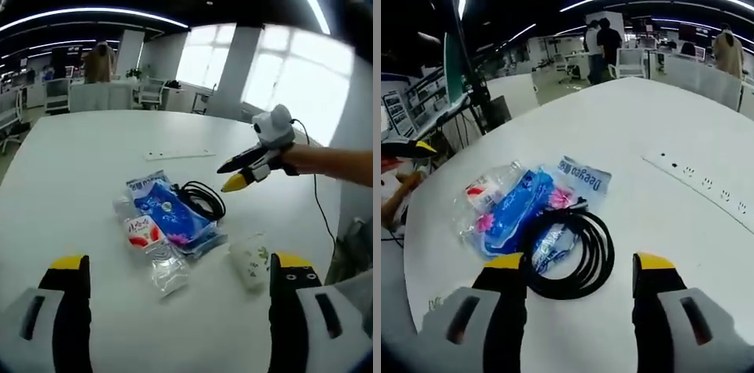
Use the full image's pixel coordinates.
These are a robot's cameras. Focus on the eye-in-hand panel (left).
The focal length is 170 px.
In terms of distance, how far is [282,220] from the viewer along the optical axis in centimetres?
40.3

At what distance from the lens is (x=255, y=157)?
33.3 cm

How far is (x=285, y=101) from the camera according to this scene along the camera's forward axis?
196.7 cm

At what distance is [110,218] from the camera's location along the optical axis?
0.911 feet

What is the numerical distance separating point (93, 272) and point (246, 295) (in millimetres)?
248

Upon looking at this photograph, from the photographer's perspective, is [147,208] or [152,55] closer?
[147,208]

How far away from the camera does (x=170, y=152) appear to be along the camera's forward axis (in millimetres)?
542

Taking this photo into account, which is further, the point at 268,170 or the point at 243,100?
the point at 243,100

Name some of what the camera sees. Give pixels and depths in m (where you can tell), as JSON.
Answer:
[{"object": "flat white power strip", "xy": [180, 154], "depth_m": 0.542}, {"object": "red-and-white label", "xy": [143, 230], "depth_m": 0.215}, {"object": "white table", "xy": [67, 187], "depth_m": 0.298}, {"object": "blue snack packet", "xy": [171, 213], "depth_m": 0.287}, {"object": "small translucent cup", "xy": [251, 260], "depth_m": 0.222}, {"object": "coiled black cable", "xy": [203, 198]}]

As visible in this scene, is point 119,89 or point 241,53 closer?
point 119,89

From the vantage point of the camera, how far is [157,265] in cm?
19.9

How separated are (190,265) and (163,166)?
29.2cm

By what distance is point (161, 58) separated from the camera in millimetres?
4143

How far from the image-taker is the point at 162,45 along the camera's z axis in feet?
12.982

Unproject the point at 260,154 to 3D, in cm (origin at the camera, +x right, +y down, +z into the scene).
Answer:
(15.9, -6.9, 32.3)

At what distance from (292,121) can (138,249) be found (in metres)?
0.338

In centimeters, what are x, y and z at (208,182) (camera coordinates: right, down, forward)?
(6.0, -1.0, 45.3)

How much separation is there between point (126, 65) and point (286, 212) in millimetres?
6118
